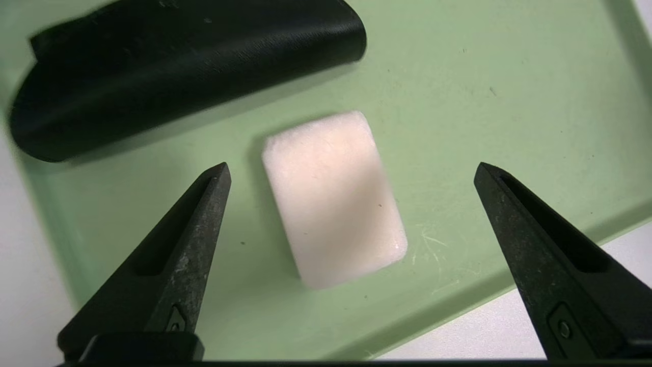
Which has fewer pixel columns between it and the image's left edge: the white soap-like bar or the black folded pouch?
The black folded pouch
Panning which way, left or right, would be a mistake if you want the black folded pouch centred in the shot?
Right
